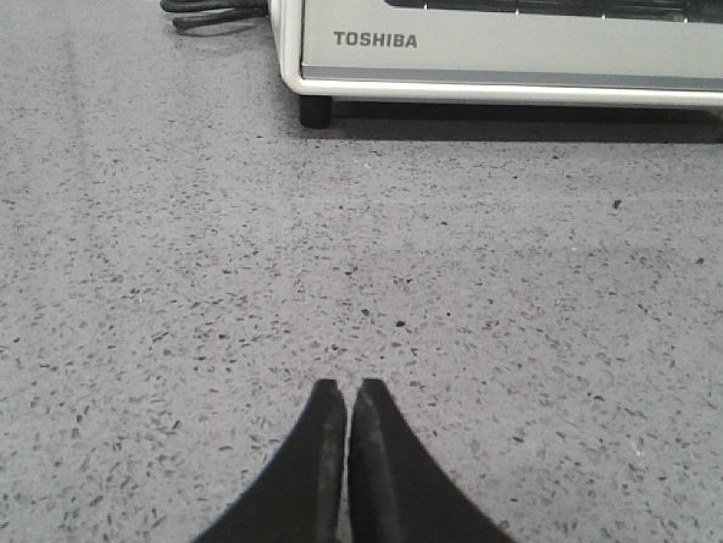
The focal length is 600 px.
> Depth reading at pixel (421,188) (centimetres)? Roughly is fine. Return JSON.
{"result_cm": 28}
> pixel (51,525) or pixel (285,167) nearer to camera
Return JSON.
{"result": "pixel (51,525)"}
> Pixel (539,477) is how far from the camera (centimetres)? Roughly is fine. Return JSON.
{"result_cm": 16}
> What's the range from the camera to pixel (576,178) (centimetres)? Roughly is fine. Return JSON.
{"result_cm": 30}
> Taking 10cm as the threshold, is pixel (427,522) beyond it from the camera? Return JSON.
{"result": false}
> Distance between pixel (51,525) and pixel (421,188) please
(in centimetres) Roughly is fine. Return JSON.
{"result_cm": 20}
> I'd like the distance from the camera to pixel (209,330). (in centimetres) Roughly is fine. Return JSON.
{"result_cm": 19}
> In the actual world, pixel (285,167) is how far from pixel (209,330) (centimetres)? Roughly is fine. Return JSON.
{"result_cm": 12}
